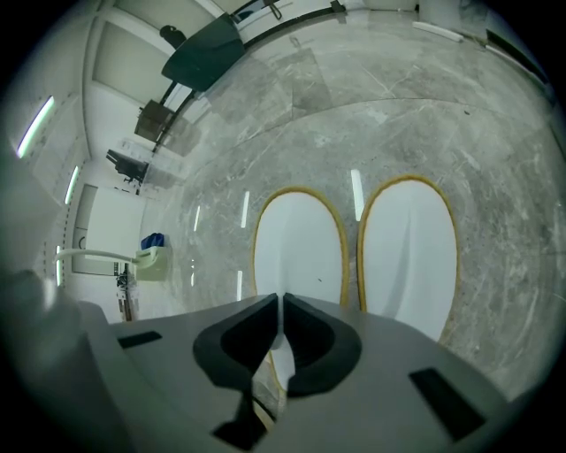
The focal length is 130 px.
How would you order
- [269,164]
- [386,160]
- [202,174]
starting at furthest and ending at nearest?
1. [202,174]
2. [269,164]
3. [386,160]

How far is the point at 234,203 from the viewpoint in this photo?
0.23 meters

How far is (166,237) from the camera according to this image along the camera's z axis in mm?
419

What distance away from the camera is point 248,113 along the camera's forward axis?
28.2 centimetres

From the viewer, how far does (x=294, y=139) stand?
0.632ft

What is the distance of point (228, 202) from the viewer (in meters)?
0.24

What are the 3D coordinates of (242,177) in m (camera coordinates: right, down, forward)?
(-0.075, -0.097, 0.236)

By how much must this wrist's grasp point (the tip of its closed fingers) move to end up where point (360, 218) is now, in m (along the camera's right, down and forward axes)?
(0.092, -0.064, 0.025)

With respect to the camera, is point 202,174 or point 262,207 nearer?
point 262,207

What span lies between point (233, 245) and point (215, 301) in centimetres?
12.2

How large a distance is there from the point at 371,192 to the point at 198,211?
14.04 inches

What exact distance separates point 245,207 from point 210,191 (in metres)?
0.14

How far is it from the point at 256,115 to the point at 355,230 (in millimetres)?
340

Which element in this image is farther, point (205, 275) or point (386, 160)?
point (205, 275)

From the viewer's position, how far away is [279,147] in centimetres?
20.5

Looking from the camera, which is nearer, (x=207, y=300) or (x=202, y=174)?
(x=207, y=300)

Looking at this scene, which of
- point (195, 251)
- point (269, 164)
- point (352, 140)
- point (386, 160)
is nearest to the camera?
point (386, 160)

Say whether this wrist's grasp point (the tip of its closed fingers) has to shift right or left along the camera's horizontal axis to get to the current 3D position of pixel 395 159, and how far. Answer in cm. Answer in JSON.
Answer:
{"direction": "right", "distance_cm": 14.2}

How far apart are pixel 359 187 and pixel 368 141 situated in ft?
0.23

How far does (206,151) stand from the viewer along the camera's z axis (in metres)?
0.36

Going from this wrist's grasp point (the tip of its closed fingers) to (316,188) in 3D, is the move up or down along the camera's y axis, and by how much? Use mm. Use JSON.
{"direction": "up", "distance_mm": 105}

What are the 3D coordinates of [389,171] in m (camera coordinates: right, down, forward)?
(0.124, -0.066, 0.121)

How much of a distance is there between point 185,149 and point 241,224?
653 mm

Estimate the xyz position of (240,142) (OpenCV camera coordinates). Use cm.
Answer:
(-9.4, -19.7, 26.5)

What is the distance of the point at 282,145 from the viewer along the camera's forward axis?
0.664 ft

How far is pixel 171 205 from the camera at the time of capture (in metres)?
0.44

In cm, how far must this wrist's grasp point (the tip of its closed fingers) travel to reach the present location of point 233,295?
13.3
